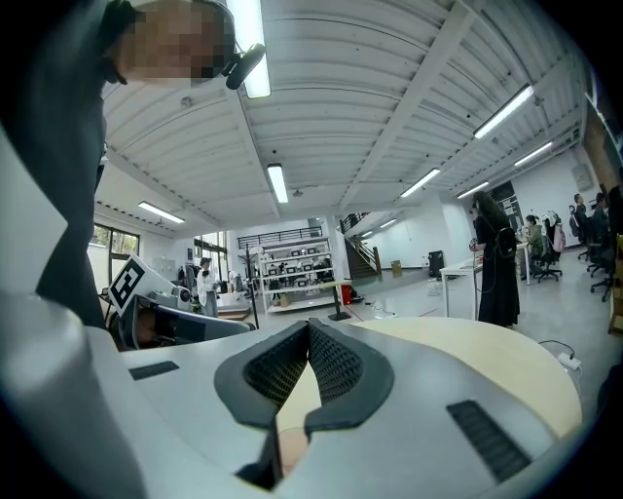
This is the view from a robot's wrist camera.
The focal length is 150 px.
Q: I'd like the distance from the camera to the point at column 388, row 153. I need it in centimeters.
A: 247.1 centimeters
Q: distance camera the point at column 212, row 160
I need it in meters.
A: 2.065 meters
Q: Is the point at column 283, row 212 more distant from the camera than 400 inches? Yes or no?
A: no
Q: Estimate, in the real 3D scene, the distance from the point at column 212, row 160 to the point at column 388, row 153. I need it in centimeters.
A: 335.2 centimeters
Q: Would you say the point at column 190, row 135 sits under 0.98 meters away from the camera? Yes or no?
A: no
